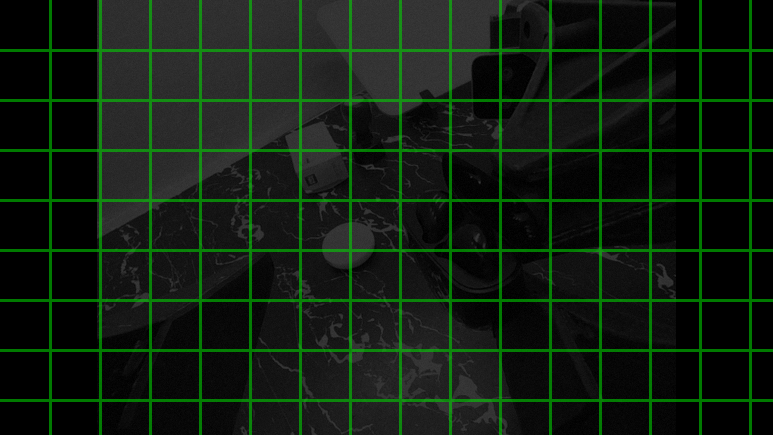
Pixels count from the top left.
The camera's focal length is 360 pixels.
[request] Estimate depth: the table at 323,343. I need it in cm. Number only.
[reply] 27.5
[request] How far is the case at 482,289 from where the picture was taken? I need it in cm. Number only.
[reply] 9.1
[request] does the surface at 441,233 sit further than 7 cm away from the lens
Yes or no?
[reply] Yes.
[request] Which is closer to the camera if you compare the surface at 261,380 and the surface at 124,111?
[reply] surface at 261,380
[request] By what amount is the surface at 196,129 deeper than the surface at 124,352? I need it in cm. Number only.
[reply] 44.9
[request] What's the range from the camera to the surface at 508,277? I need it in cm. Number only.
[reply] 9.1
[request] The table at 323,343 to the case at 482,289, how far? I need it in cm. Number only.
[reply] 21.2
